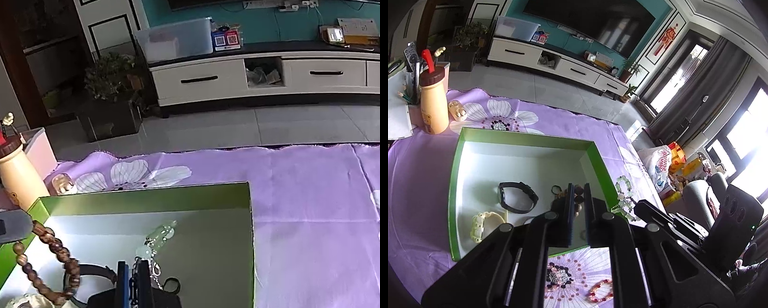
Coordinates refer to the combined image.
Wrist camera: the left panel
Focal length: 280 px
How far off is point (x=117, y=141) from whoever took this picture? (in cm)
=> 179.2
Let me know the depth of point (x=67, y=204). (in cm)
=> 34.0
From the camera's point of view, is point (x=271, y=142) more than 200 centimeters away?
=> no
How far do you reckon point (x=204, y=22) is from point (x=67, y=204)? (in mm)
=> 1530
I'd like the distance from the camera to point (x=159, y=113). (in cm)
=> 195.9
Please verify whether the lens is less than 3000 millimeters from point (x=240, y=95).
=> yes
